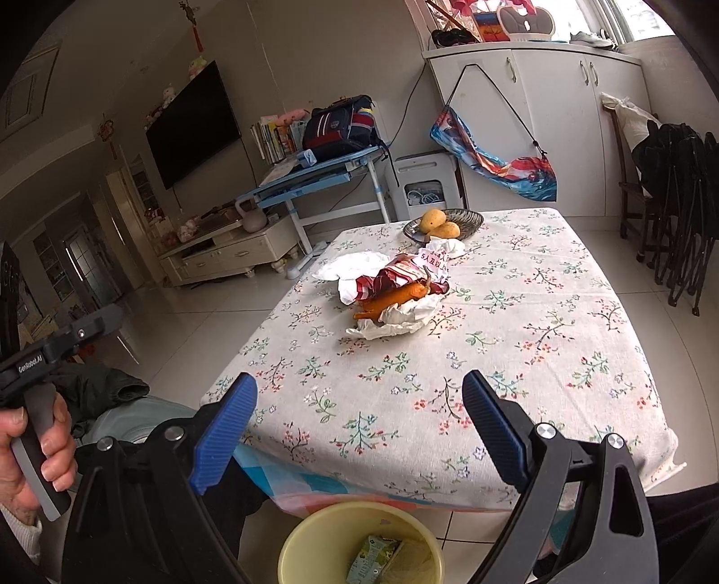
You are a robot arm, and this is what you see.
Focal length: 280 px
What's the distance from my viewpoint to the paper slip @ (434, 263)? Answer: 34.0 centimeters
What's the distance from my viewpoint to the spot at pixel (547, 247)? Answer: 33.9 centimeters
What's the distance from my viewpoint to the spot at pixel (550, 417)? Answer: 15.8 centimeters
